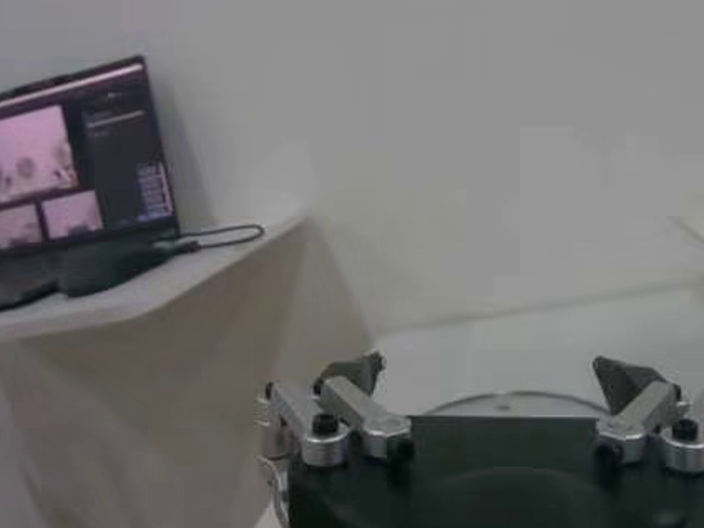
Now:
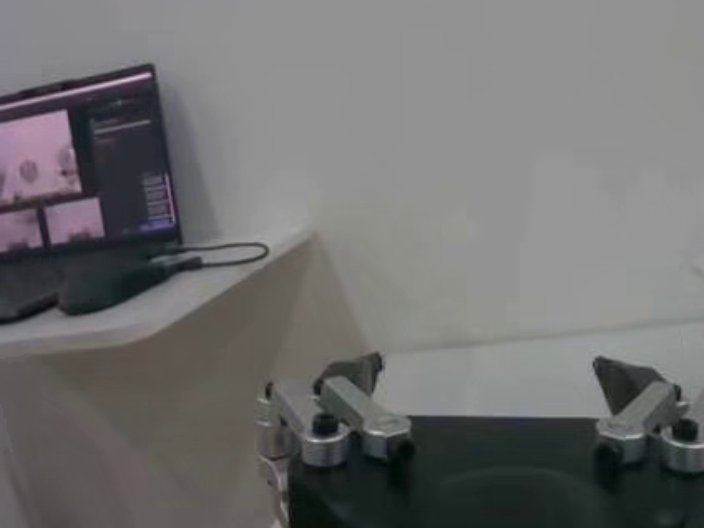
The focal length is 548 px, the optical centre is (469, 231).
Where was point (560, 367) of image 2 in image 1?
[554, 336]
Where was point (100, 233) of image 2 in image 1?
[98, 225]
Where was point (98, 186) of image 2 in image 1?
[94, 179]
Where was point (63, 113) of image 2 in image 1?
[57, 109]
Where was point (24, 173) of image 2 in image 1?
[20, 170]
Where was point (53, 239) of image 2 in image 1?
[53, 234]
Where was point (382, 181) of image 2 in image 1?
[374, 162]
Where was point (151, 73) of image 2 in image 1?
[142, 65]
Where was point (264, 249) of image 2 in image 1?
[259, 230]
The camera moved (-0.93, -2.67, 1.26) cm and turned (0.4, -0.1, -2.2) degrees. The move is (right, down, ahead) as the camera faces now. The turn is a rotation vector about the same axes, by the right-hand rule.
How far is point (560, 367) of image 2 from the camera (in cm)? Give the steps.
In image 1: (554, 336)
Lens distortion: small
With the camera's turn undone = (554, 336) rotated by (-0.4, 0.1, 2.2) degrees = (551, 343)
Shift in y = 343 - 367 = -24 px
Pixels from centre = 343 - 231 = 112 px
Depth = (focal length * move down - pixels from centre * move ahead) / shift = (548 * (-2.67) - 112 * 1.26) / (-24) = (-1463.16 - 141.12) / (-24) = -1604.28 / (-24) = 66.8 cm
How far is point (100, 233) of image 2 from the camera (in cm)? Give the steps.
In image 1: (98, 225)
Lens distortion: small
With the camera's turn undone = (98, 225) rotated by (-0.4, 0.1, 2.2) degrees = (100, 215)
Shift in y = 215 - 233 = -18 px
Pixels from centre = 215 - 231 = -16 px
Depth = (focal length * move down - pixels from centre * move ahead) / shift = (548 * (-2.67) - (-16) * 1.26) / (-18) = (-1463.16 - (-20.16)) / (-18) = -1443 / (-18) = 80.2 cm
